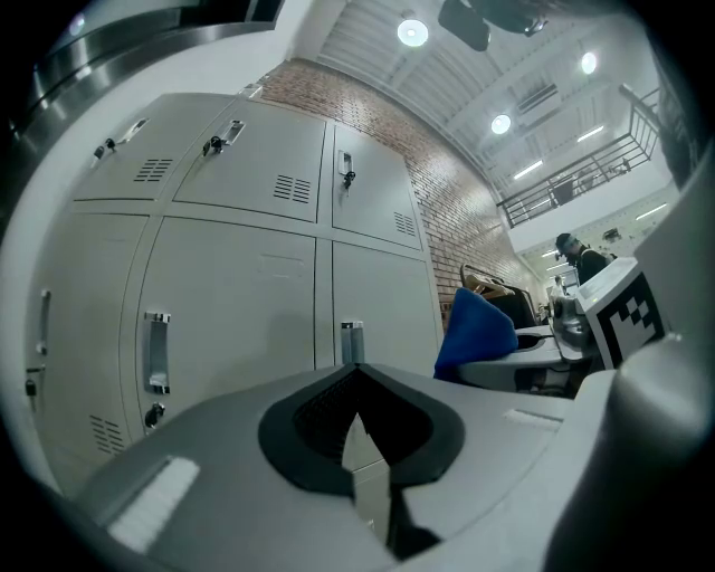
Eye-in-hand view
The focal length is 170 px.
<question>From where the camera stands, is the cloth at column 476, row 331 or the doors at column 234, row 301 closer?</question>
<answer>The cloth.</answer>
<question>quick q: the surface at column 218, row 301 under 10 cm from the cam?</question>
<answer>No.</answer>
<question>How much distance lies between the cloth at column 476, row 331 and the doors at column 234, row 301, point to point?</question>
<answer>28.8 cm.</answer>
<question>How far back is the surface at column 492, row 245 relative to the surface at column 345, row 151, as seen by the camera?</question>
<answer>206.8 cm.</answer>
<question>camera to the surface at column 246, row 308 distance pls</question>
<answer>20.9 cm.</answer>
<question>Measure the surface at column 345, row 151 to the surface at column 363, row 285, straight line.</question>
<answer>39.7 cm.</answer>
